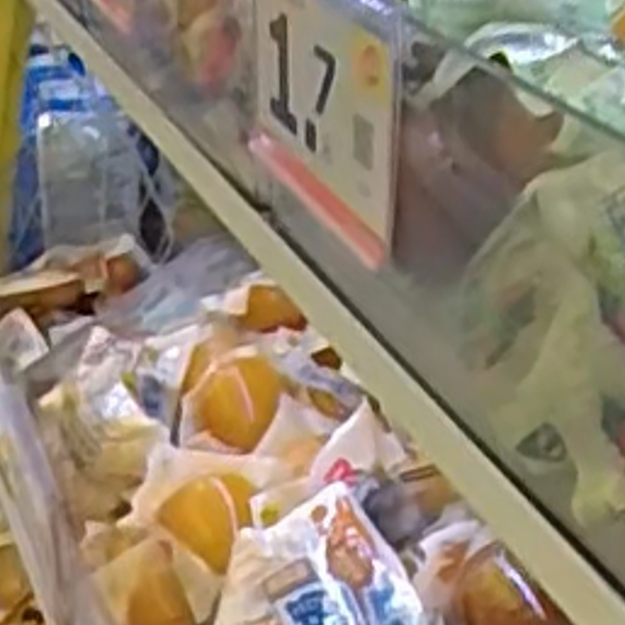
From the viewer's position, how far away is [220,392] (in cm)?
60.9

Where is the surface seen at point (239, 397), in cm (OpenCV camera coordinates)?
(-3.1, 3.7, 60.6)

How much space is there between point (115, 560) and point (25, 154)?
419 millimetres

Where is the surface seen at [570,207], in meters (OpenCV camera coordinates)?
(0.048, -0.020, 0.263)

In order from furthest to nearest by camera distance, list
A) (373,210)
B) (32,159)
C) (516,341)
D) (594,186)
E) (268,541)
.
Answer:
1. (32,159)
2. (268,541)
3. (373,210)
4. (516,341)
5. (594,186)

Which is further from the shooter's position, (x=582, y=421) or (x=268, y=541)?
(x=268, y=541)

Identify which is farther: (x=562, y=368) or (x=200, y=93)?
(x=200, y=93)

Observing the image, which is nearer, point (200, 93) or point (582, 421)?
point (582, 421)

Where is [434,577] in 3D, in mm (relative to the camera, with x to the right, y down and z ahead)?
(39, 86, 455)

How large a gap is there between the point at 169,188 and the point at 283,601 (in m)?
0.56

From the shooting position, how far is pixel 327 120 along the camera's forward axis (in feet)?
1.17

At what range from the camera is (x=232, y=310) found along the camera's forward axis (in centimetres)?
65.1

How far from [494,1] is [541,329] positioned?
9.0 centimetres

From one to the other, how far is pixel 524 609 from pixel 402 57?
190 millimetres

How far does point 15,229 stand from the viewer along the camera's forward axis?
36.21 inches

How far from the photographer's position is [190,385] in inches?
24.12

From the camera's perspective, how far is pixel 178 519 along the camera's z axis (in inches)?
20.15

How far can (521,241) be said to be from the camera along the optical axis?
11.62 inches

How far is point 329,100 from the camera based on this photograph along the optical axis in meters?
0.35

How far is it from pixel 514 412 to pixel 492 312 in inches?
0.85

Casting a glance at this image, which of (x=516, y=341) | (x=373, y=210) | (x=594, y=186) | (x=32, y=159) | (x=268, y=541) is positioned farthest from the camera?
(x=32, y=159)

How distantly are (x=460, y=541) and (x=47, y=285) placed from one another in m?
0.42

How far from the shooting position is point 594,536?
27.8 cm
